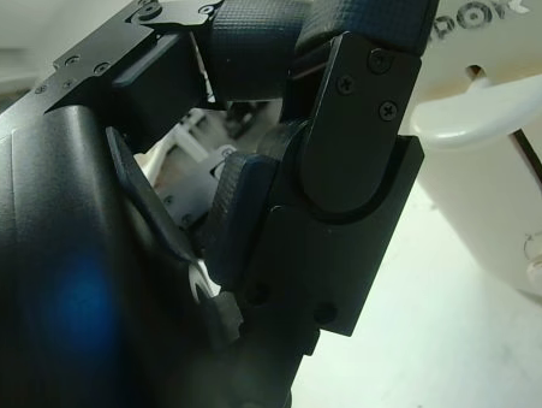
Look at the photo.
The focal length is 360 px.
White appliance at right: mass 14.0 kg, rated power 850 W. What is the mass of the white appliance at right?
The white appliance has a mass of 14.0 kg.
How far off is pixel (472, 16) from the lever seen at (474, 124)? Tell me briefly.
approx 2.7 centimetres
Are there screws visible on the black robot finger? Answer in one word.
Yes
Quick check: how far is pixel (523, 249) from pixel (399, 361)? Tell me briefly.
Approximately 9.1 centimetres.
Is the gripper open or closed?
The gripper looks partly closed, with its fingers curled inward.
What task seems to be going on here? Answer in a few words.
Possibly operating a white appliance
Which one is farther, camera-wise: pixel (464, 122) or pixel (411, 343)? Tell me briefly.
Pixel (411, 343) is more distant.
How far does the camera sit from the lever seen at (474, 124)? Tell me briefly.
Somewhere near 10.0 centimetres.
